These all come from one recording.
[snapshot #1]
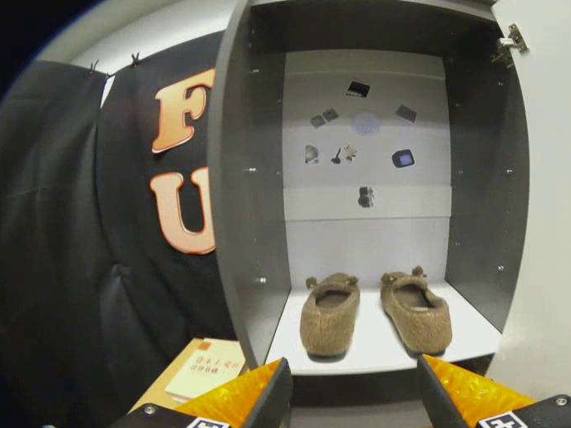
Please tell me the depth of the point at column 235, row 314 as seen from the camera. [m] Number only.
0.270
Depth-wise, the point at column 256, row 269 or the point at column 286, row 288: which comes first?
point at column 256, row 269
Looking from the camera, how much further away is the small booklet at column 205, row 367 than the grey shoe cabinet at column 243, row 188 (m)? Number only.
0.216
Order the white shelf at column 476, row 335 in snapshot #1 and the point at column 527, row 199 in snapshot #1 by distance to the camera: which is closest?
point at column 527, row 199 in snapshot #1
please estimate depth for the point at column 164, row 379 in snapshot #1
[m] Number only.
0.579
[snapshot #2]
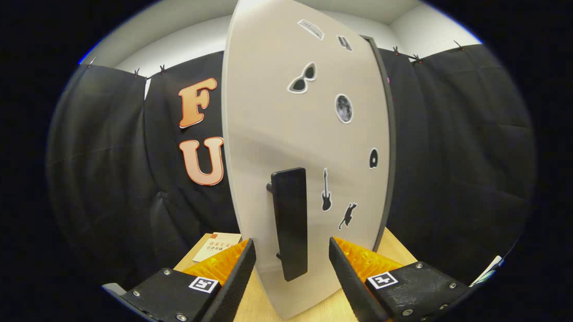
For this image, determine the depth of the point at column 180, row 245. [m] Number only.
0.768
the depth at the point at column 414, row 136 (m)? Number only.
0.693
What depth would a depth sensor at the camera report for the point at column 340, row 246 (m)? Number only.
0.123
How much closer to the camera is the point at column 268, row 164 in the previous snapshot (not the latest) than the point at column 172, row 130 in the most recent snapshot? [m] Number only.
0.368
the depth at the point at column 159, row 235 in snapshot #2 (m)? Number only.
0.692
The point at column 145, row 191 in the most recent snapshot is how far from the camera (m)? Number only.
0.695
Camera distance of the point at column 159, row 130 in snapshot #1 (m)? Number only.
0.768
